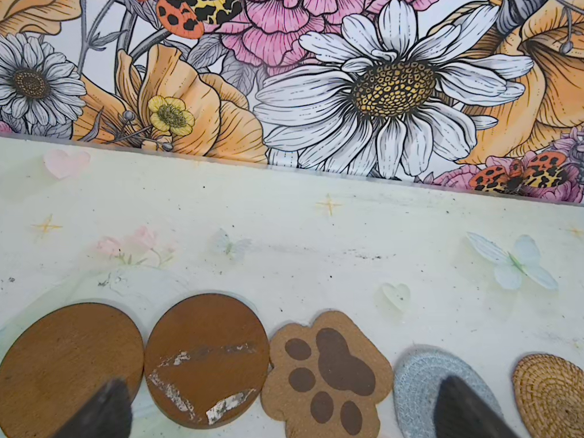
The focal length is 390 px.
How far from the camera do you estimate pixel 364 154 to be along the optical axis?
1.842 ft

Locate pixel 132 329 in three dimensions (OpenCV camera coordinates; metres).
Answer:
(-0.143, 0.091, 0.353)

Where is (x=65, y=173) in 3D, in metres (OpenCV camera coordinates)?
(-0.273, -0.052, 0.459)

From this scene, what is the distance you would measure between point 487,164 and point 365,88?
24.2 cm

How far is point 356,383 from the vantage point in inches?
14.64

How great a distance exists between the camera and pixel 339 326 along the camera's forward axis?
0.404 meters

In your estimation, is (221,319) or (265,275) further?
(265,275)

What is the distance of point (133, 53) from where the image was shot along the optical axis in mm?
436

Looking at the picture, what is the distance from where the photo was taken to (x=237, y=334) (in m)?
0.371

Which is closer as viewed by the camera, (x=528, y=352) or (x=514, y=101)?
(x=528, y=352)

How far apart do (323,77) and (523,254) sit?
347 millimetres

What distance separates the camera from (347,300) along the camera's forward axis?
43.2 cm

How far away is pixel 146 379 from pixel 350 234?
0.273 m

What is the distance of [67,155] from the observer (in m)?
0.476

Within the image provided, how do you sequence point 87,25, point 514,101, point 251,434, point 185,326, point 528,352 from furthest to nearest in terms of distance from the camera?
point 514,101
point 528,352
point 87,25
point 185,326
point 251,434

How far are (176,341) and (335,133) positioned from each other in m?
0.321

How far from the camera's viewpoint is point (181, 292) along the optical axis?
1.306 ft
